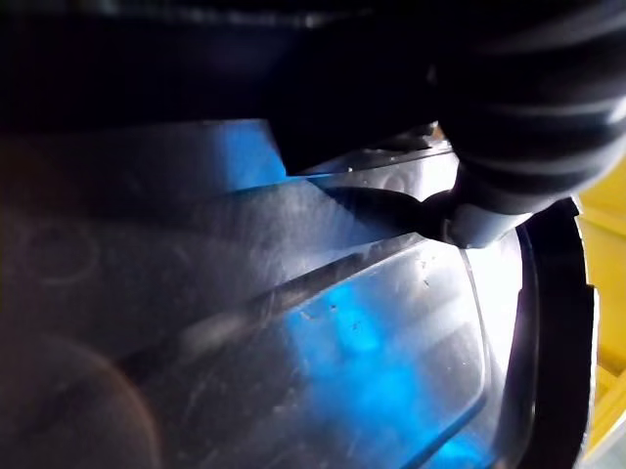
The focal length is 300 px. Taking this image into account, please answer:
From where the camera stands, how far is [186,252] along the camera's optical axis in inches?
2.87

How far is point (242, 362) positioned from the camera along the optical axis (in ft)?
0.256

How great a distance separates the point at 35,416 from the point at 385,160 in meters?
0.105

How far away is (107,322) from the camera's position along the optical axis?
2.56 inches

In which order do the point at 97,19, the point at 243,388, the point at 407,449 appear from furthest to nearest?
the point at 407,449 → the point at 243,388 → the point at 97,19

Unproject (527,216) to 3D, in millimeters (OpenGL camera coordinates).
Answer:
(46, 8, -68)

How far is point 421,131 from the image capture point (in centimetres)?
8.8

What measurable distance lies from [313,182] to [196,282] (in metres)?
0.042

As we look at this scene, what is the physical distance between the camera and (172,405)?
0.239 ft

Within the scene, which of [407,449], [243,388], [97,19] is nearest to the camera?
[97,19]

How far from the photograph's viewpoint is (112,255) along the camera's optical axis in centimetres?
6.6

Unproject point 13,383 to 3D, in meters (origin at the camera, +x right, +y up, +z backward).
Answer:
(-0.057, -0.025, -0.057)

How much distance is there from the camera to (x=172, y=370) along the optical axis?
0.071 meters

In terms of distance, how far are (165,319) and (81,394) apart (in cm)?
2.1

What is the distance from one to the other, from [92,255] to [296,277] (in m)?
0.047

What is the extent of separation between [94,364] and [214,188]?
4.6cm

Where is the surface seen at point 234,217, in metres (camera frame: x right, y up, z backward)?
(-0.022, 0.009, -0.078)

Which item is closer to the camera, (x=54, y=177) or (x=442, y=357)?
(x=54, y=177)

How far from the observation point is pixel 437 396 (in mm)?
109

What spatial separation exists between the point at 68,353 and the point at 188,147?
0.165 feet

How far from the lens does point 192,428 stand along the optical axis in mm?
76

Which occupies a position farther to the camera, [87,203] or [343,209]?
[343,209]
